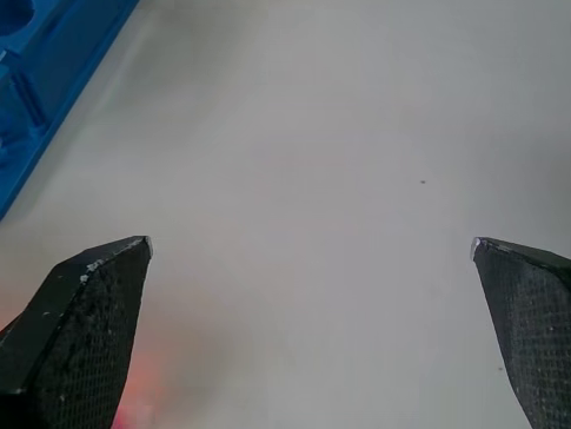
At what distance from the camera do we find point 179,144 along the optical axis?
0.644 feet

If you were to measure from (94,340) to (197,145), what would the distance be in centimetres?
13.6

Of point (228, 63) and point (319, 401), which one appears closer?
point (319, 401)

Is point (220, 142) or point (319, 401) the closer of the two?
point (319, 401)

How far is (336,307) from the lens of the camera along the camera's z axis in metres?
0.174

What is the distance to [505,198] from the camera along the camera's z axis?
21.0 centimetres

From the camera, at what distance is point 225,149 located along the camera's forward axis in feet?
0.652

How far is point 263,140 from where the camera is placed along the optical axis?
20.3 cm

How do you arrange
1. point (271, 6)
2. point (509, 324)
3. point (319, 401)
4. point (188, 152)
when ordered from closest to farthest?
point (509, 324) < point (319, 401) < point (188, 152) < point (271, 6)

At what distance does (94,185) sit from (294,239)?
82 mm

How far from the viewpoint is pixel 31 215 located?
6.81 inches

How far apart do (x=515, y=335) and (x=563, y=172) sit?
6.63 inches

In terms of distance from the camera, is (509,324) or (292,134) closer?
(509,324)

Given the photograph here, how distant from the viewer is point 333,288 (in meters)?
0.177

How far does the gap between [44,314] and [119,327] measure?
0.061 feet

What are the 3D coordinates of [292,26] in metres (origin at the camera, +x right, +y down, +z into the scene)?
(0.003, -0.096, 0.238)

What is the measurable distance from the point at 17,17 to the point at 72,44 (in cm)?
2.1

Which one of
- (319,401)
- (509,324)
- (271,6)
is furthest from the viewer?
(271,6)

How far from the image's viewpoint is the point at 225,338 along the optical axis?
162 mm

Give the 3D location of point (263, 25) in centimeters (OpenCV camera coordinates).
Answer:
(-1.1, -9.6, 23.6)

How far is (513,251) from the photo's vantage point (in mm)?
87

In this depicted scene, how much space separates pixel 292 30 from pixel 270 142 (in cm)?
7.2

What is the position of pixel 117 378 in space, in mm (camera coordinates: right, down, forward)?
(-29, 29, 79)
